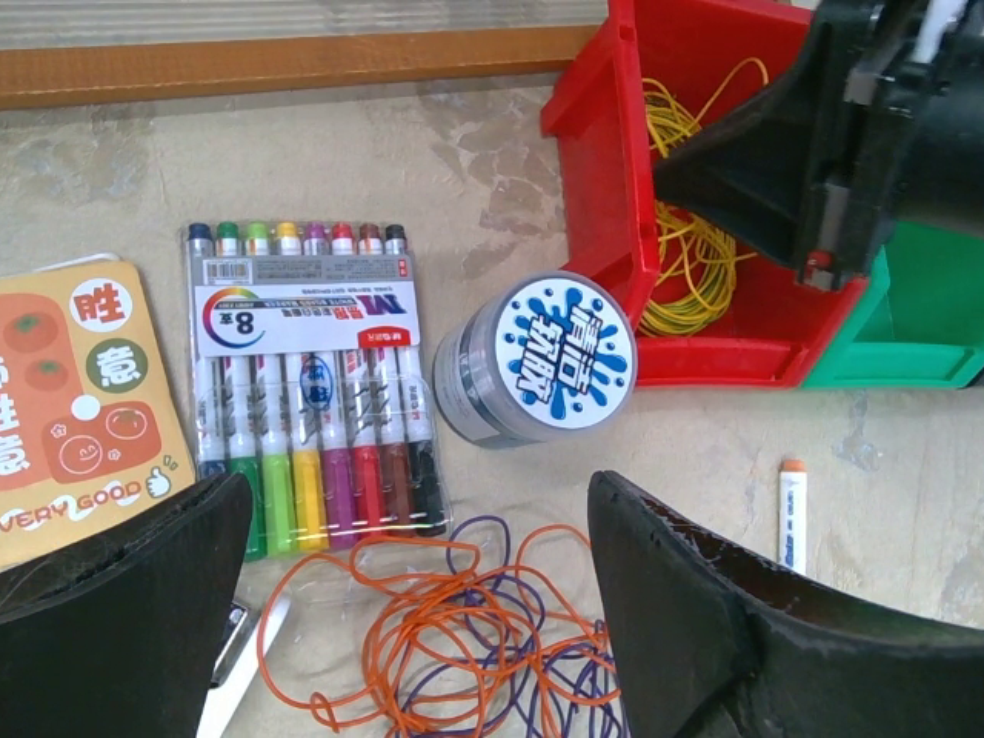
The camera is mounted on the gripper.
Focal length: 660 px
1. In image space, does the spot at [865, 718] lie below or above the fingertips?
Below
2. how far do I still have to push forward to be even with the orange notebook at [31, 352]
9.1 centimetres
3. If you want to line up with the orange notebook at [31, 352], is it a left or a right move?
Left
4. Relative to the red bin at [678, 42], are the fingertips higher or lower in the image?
Lower
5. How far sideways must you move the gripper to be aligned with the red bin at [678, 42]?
11.9 centimetres to the right
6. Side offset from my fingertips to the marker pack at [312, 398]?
4.9 centimetres to the left
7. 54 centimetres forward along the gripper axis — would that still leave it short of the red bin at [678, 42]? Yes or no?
No
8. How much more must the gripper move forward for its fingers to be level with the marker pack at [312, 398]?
9.6 centimetres
